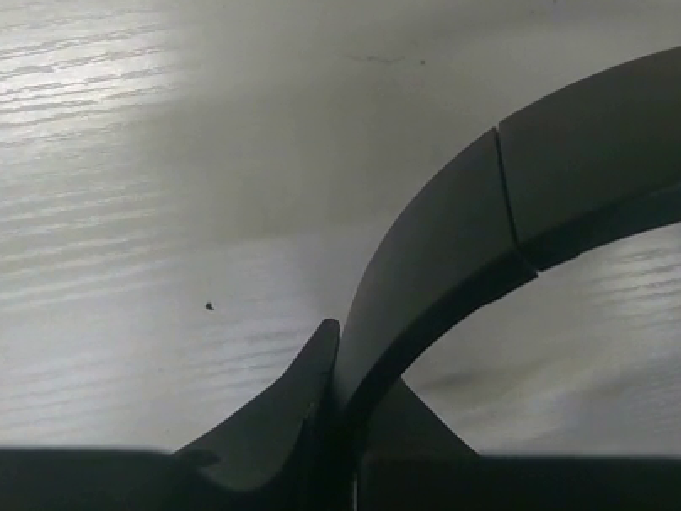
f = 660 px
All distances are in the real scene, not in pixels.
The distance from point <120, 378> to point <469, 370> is 10 cm.
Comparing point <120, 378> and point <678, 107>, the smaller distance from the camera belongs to point <678, 107>.
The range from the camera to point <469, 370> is 20 cm.
